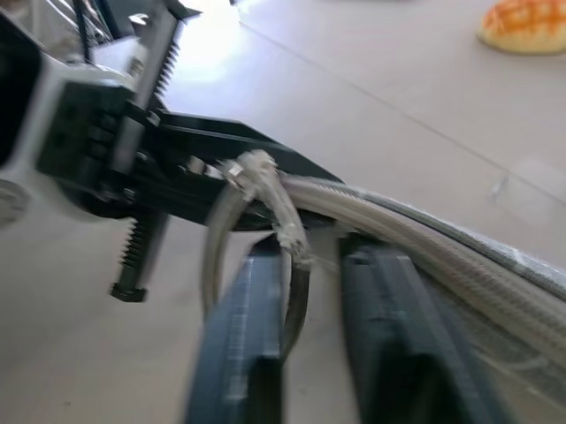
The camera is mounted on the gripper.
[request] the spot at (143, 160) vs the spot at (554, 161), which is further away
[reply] The spot at (554, 161)
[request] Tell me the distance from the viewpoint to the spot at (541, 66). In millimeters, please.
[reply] 323 mm
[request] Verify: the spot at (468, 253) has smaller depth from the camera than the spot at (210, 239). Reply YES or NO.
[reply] YES
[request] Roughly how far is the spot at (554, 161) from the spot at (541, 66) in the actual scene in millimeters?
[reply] 143 mm
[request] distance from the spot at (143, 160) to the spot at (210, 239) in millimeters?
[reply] 46 mm
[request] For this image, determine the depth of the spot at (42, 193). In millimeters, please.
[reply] 122 mm
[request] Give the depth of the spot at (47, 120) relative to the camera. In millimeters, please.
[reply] 114 mm
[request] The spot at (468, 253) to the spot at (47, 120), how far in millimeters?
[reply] 131 mm
